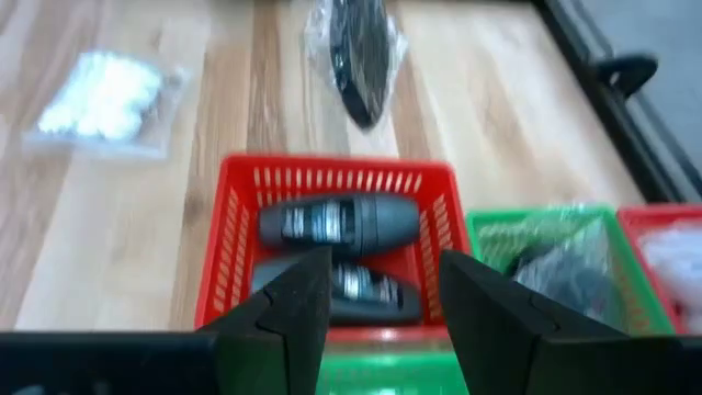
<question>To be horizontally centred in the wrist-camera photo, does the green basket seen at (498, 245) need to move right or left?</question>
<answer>Left.</answer>
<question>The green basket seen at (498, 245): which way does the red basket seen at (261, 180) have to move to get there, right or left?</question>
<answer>Right.</answer>
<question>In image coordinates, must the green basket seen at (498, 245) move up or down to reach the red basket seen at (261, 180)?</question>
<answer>Up.</answer>
